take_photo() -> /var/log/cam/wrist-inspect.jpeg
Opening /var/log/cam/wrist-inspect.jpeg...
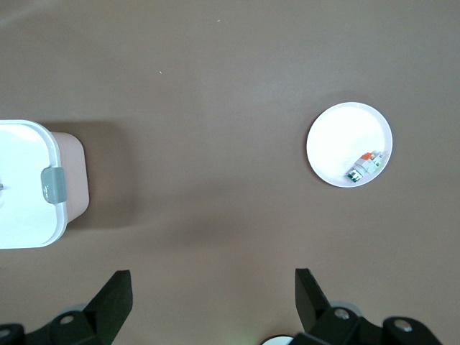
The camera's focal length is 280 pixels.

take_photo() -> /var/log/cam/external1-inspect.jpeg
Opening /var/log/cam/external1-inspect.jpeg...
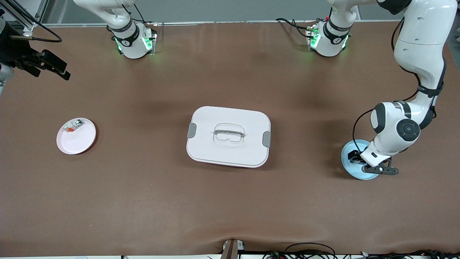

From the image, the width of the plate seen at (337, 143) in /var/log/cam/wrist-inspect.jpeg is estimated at 19 centimeters.
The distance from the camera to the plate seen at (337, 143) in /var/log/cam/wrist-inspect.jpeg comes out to 61 centimeters.
